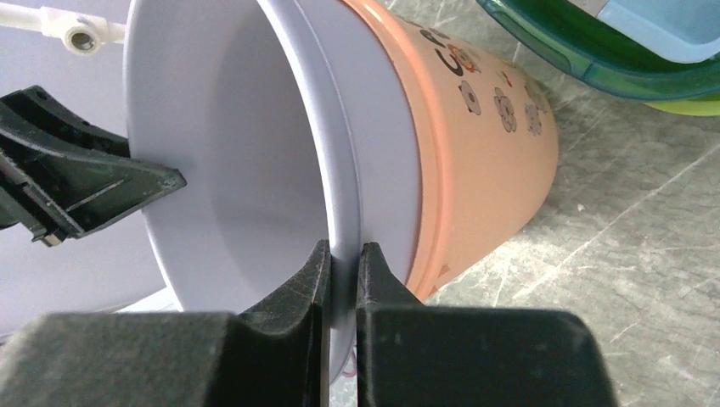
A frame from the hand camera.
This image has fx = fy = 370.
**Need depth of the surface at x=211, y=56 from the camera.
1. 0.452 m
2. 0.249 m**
2

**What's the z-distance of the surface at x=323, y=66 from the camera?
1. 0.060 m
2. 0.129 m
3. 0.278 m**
2

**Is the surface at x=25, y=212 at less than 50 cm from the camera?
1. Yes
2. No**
1

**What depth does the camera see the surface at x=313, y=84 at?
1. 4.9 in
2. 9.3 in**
1

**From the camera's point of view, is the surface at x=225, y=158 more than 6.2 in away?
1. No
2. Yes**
2

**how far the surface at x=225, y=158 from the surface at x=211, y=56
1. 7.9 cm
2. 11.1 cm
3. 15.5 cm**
1

